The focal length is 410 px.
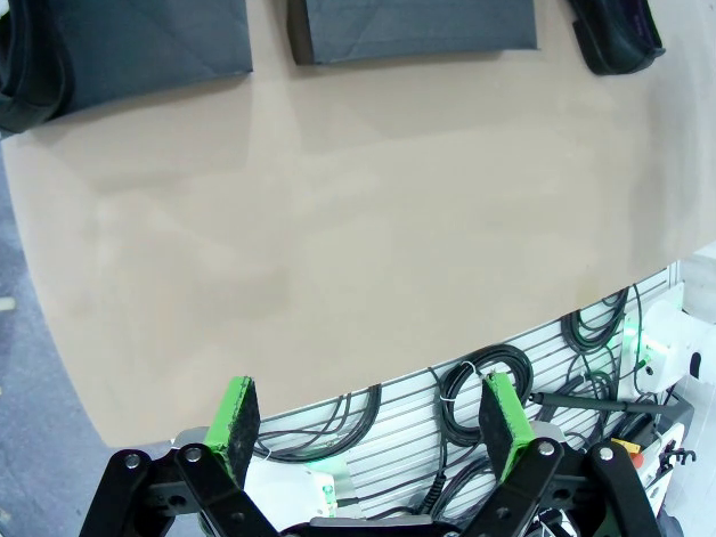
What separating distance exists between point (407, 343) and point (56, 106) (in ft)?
1.238

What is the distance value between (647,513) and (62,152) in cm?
43.0

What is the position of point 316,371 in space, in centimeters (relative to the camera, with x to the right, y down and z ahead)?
(-4.1, 10.1, 39.6)

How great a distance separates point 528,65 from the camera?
1.272 ft

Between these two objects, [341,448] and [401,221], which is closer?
[401,221]

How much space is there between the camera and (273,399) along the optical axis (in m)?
0.390

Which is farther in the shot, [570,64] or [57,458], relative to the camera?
[57,458]

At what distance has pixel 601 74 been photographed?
0.404 metres

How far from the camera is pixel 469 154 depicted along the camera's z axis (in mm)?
391

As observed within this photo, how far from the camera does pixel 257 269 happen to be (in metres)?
0.361

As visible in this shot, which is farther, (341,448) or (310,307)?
(341,448)

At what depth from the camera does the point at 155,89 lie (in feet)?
0.830

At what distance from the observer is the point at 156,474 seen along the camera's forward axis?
0.085 meters

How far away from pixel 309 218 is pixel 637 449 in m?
0.884

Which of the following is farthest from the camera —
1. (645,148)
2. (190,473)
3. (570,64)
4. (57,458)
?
(57,458)

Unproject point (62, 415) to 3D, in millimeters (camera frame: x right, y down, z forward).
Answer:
(-1062, 528, 1141)

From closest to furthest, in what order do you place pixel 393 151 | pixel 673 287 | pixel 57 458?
pixel 393 151
pixel 673 287
pixel 57 458

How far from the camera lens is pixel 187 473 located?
3.19 inches

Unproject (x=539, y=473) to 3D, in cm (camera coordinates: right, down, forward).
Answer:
(4.2, 4.8, 8.1)

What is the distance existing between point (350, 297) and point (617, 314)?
0.588 meters

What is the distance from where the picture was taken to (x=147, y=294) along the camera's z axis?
1.114 ft

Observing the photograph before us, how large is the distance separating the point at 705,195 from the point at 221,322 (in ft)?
2.500

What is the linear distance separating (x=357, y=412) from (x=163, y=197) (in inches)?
15.90
